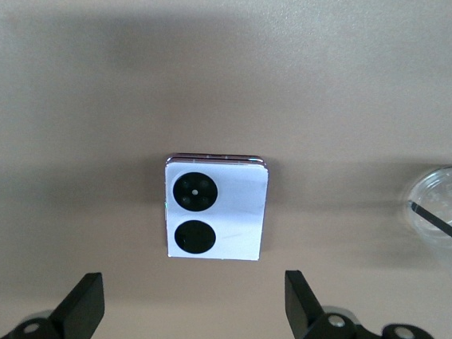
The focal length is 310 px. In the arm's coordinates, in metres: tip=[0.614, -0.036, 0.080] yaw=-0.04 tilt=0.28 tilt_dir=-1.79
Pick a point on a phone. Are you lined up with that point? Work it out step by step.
Phone: pixel (215, 192)
Going straight down, the gripper lands at: (204, 205)
Gap right in the image ≈ 0.009 m
Gap up in the image ≈ 0.010 m
Image right, in the arm's axes = (cos(yaw), sin(yaw)) = (cos(-0.04), sin(-0.04)) = (0.999, -0.040)
Image up, in the arm's axes = (-sin(yaw), cos(yaw)) = (0.040, 0.999)
Move = gap right × image right + gap up × image up = 0.009 × (0.999, -0.040) + 0.010 × (0.040, 0.999) = (0.009, 0.010) m
Target = tip + move = (0.614, -0.036) + (0.009, 0.010) = (0.623, -0.026) m
Length of the move = √(0.009² + 0.010²) = 0.013 m
Lined up (within 0.02 m)? 0.013 < 0.02, so yes
